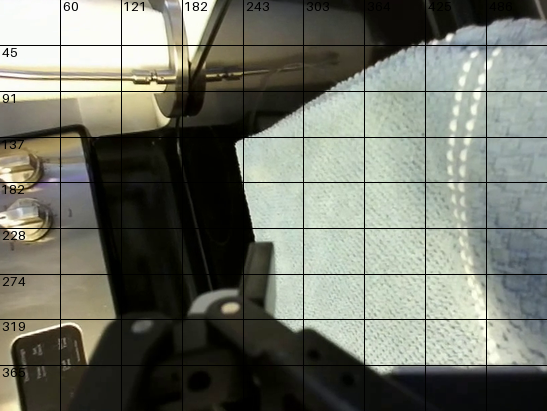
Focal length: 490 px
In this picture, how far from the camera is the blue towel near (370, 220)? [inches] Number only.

10.9

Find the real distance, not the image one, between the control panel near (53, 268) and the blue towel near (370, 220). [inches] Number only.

18.9

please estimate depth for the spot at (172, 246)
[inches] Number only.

28.2

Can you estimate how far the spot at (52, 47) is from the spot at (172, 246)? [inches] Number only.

11.5

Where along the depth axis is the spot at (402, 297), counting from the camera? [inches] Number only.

10.3

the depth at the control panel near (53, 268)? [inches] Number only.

24.7

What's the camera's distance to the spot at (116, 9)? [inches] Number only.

23.9

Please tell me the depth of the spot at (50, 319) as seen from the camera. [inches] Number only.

24.2

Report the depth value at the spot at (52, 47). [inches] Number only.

22.3

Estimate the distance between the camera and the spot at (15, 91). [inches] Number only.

22.5

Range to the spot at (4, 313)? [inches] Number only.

24.0

